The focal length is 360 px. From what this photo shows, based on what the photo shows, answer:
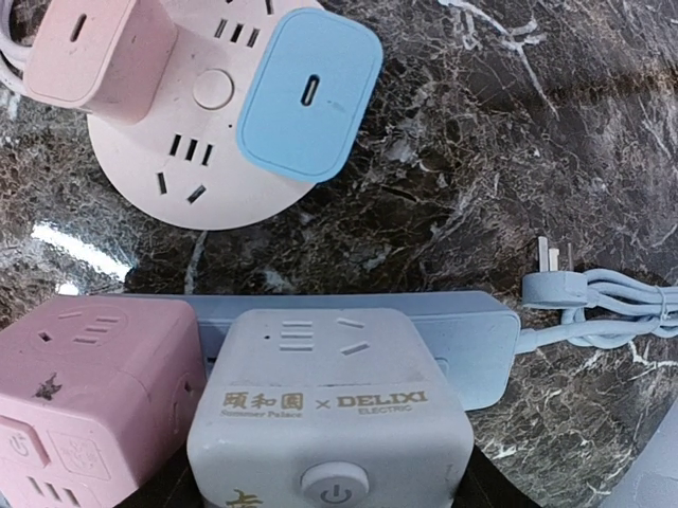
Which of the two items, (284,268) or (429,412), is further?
(284,268)

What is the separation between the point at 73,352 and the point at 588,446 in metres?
0.365

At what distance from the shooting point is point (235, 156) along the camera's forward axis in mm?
119

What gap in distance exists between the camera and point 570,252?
0.596ft

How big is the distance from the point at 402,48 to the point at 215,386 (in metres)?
0.153

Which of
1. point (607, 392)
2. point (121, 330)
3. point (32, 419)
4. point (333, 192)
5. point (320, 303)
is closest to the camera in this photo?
point (32, 419)

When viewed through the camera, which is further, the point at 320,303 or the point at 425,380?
the point at 320,303

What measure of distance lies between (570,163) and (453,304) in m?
0.119

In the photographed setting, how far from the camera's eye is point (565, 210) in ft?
0.573

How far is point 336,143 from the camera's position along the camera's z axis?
0.270ft

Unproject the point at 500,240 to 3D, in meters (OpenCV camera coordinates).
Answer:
(0.088, -0.007, 0.173)

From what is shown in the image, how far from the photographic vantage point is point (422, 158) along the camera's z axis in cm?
15.7

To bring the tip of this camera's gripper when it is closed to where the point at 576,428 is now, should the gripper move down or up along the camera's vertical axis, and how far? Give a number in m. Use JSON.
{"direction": "down", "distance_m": 0.087}

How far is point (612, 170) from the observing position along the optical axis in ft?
0.573

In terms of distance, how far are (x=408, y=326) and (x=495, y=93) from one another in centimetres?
13.0

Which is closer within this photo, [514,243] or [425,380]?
[425,380]

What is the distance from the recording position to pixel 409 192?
160 mm

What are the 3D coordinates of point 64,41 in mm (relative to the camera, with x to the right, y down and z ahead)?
(-69, -55, 65)

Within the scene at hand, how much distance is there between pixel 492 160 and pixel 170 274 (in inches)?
6.37

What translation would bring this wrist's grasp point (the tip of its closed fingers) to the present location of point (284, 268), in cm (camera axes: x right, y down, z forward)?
(-2.0, -4.6, 6.7)

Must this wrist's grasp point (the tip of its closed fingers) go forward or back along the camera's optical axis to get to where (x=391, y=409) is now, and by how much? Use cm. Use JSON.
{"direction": "back", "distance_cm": 2.9}

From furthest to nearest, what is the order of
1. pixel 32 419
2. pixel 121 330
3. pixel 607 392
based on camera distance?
pixel 607 392 → pixel 121 330 → pixel 32 419

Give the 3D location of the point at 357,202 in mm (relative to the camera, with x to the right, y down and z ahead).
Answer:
(12, -23, 158)

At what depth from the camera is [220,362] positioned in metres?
0.080

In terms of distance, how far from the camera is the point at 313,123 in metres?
0.081

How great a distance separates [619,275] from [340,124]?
0.215 meters

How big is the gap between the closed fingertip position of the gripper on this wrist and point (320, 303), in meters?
0.054
